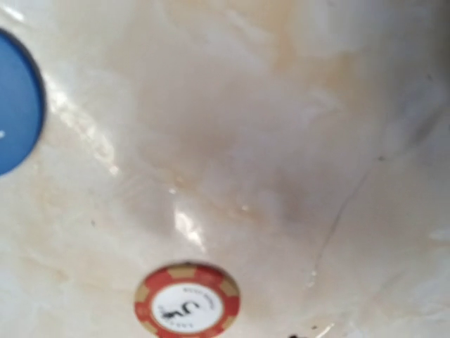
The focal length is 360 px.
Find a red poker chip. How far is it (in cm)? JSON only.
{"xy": [185, 301], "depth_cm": 13.0}
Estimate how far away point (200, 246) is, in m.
0.121
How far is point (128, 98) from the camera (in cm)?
9.8
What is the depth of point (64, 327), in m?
0.132
